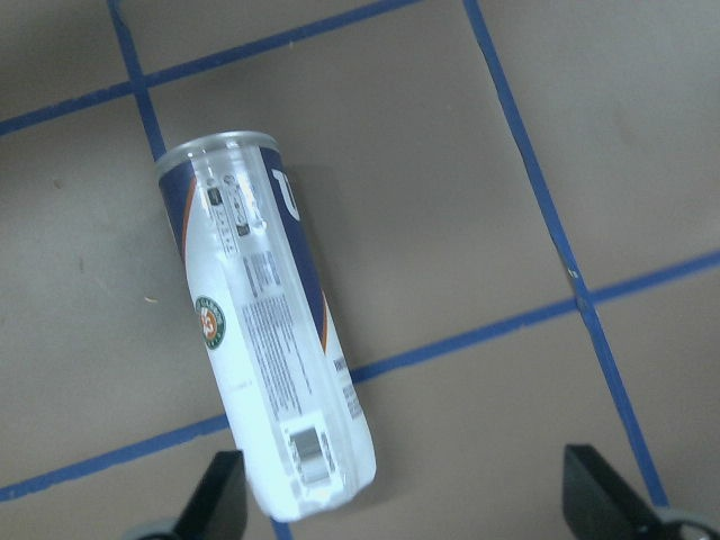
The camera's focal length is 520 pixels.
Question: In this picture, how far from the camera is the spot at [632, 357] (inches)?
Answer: approx. 13.8 in

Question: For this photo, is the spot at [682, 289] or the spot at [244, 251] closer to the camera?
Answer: the spot at [244, 251]

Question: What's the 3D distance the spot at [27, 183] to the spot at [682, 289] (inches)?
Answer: approx. 17.8 in

